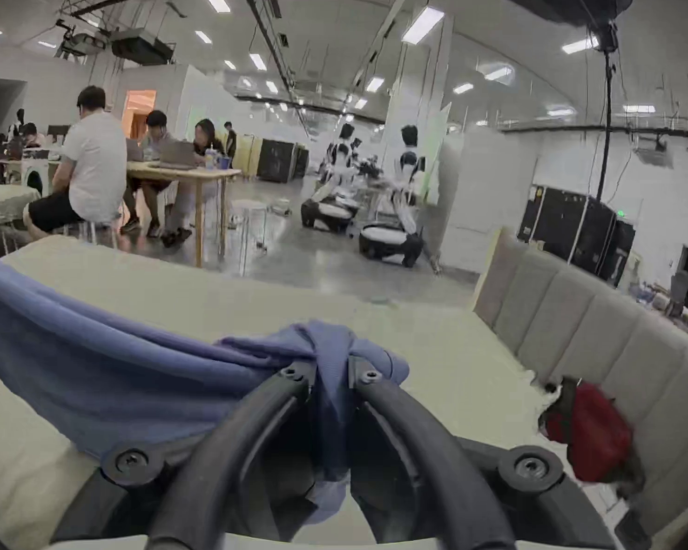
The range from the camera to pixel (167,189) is 219.8 centimeters.
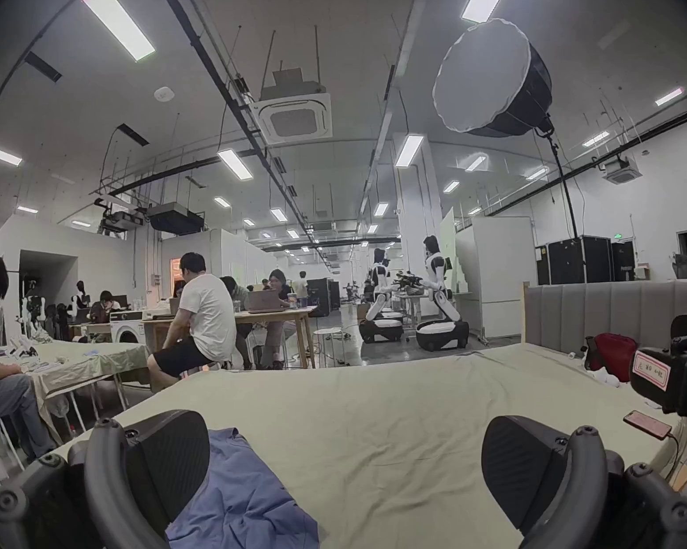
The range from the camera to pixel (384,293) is 396.6 centimeters.
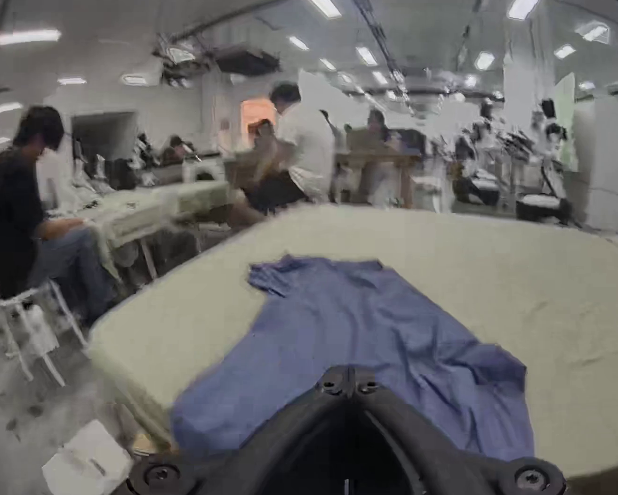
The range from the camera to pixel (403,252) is 73.3 centimeters.
